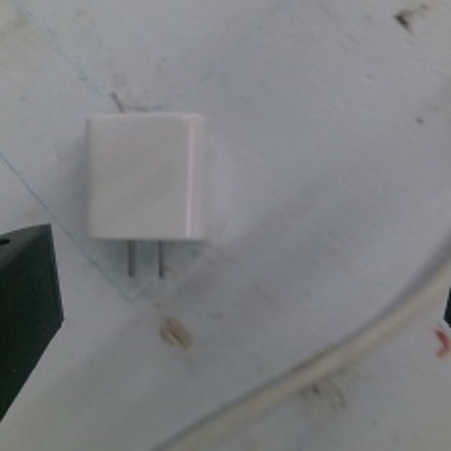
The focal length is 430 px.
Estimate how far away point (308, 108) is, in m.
0.18
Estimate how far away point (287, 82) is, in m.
0.18
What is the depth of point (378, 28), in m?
0.18
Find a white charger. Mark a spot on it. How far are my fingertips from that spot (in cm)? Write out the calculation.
Where the fingertips would meet: at (251, 267), depth ≈ 11.4 cm
White charger: at (146, 144), depth ≈ 16.3 cm
Forward = object depth - fingertip depth = 16.3 - 11.4 = 4.9 cm
Right of the fingertips ≈ -3.6 cm
Down from the fingertips ≈ -4.3 cm
Distance = √(forward² + right² + down²) = √(4.9² + (-3.6)² + (-4.3)²) = 7.4 cm
